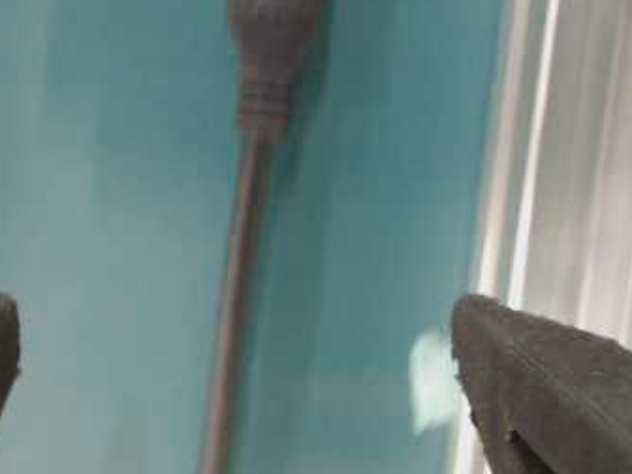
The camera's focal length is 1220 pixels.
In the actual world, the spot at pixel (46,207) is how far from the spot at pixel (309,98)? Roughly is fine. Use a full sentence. The distance of the spot at pixel (46,207) from the spot at pixel (309,98) is about 50 mm.
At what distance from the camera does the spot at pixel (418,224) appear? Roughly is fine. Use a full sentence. Along the camera's viewing axis, the spot at pixel (418,224) is 220 mm out.
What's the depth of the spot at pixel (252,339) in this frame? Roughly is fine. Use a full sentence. The spot at pixel (252,339) appears at a camera distance of 222 mm.
